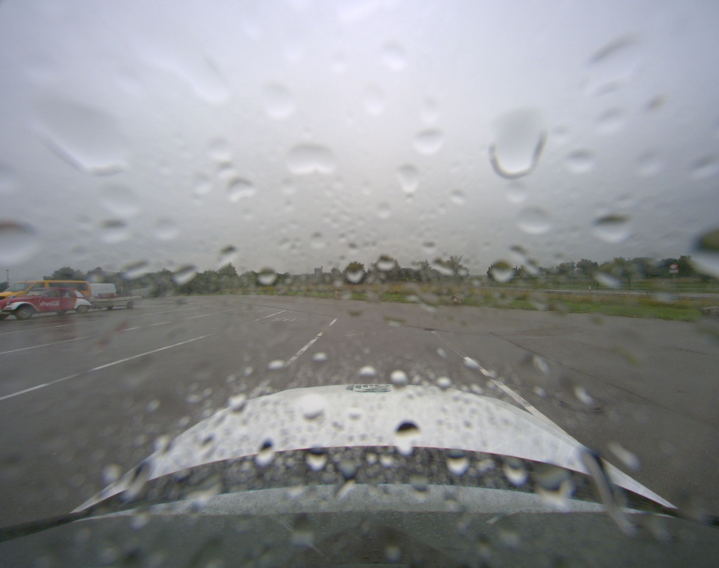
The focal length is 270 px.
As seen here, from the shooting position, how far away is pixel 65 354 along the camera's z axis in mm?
6085

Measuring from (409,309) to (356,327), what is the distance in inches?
200

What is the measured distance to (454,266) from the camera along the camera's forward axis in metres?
65.2

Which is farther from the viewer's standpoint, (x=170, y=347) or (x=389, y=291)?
(x=389, y=291)

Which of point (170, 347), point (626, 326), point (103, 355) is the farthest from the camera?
point (626, 326)

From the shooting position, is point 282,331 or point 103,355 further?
point 282,331

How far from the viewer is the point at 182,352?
20.7 ft

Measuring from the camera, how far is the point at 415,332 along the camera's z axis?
826cm

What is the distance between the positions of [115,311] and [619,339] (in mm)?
23269

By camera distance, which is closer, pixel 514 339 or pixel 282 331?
pixel 514 339

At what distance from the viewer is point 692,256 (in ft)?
254

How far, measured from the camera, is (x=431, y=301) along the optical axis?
16838 mm

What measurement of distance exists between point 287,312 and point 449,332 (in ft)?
31.5

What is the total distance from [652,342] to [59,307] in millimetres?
23979

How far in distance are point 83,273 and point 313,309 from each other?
4504cm

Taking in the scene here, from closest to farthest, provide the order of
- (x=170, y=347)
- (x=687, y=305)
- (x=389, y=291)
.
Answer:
(x=170, y=347) < (x=687, y=305) < (x=389, y=291)

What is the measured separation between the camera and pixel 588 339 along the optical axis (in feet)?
21.4

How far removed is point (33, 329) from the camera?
13.2m

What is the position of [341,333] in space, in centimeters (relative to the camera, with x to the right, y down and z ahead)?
(-74, 160, 854)

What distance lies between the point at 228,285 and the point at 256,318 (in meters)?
68.9

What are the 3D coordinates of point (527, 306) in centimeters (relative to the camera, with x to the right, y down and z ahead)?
(790, 113, 1307)

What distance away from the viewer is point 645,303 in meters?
11.4

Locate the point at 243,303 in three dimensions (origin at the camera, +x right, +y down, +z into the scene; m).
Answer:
(-9.86, 1.72, 21.89)
